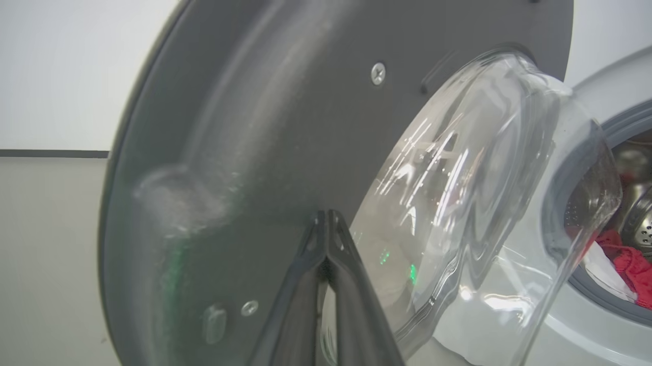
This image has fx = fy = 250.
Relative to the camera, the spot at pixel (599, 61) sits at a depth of 27.8 cm.
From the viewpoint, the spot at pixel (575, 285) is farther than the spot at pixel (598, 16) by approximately 10.3 cm.
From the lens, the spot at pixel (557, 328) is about 39.0 cm away.
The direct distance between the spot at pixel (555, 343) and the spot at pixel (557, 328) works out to 2.6 cm.
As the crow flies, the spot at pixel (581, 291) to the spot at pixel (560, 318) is 6.3 cm.
